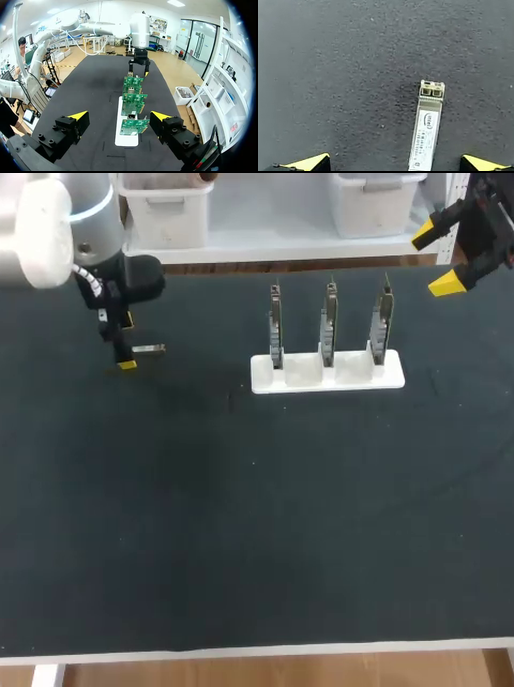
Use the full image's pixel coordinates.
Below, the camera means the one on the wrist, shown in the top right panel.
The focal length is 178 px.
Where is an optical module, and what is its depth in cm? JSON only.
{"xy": [425, 127], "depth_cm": 10.0}
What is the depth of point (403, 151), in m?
0.11
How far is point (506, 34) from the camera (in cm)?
10.6
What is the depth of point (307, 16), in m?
0.12
